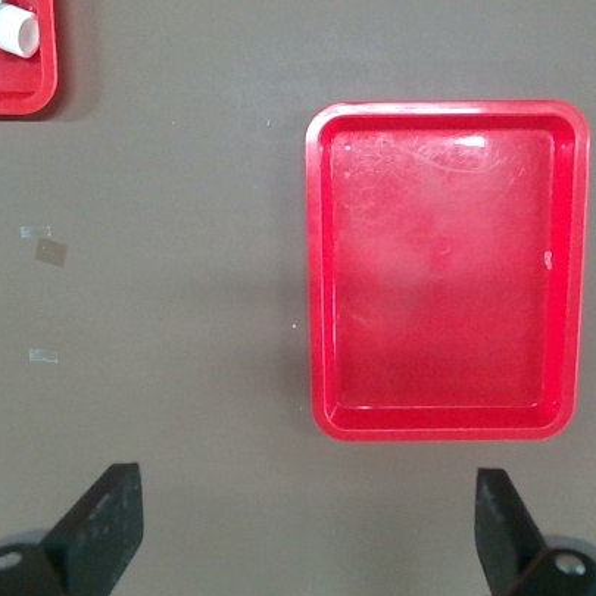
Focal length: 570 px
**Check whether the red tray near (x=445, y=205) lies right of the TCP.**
Yes.

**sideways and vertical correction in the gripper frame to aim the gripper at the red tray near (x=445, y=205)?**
107 mm to the right and 80 mm up.

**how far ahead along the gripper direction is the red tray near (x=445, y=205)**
411 mm.

